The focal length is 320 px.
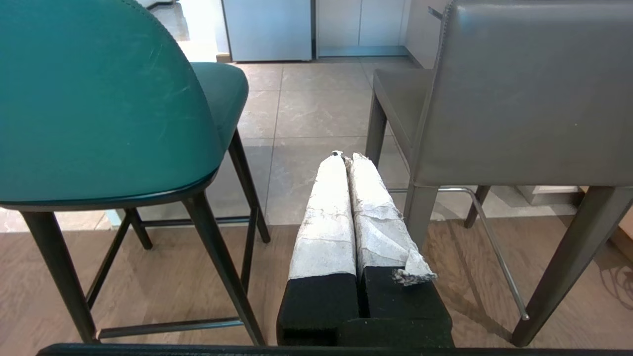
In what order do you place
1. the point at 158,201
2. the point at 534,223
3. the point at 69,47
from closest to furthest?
the point at 69,47, the point at 158,201, the point at 534,223

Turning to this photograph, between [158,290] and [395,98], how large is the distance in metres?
0.86

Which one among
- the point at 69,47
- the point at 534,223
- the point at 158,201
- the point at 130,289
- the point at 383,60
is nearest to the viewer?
the point at 69,47

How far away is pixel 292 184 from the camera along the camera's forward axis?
1.35 meters

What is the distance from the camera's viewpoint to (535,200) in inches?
48.87

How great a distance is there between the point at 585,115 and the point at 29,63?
657mm

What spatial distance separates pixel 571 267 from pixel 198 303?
0.93m

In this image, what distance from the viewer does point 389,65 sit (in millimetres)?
2426

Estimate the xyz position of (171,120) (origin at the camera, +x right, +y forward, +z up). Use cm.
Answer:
(-17.9, 39.1, 7.7)

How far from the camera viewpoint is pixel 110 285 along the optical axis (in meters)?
0.97

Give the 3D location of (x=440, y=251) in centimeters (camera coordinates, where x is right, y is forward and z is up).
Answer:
(41.0, 108.0, -22.9)

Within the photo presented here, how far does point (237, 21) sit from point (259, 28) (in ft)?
0.53

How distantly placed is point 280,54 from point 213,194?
60.58 inches

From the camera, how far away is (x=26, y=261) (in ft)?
3.41

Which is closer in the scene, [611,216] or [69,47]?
[69,47]

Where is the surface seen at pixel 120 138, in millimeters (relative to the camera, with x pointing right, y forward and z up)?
(-238, 384, 55)

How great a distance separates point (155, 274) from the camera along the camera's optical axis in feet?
3.30

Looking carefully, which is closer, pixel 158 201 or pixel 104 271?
pixel 158 201

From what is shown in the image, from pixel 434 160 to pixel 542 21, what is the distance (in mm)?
207

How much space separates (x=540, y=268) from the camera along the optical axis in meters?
1.03

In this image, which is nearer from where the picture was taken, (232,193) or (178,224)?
(178,224)

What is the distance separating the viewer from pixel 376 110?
851 mm

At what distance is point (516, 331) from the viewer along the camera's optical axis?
82.5cm
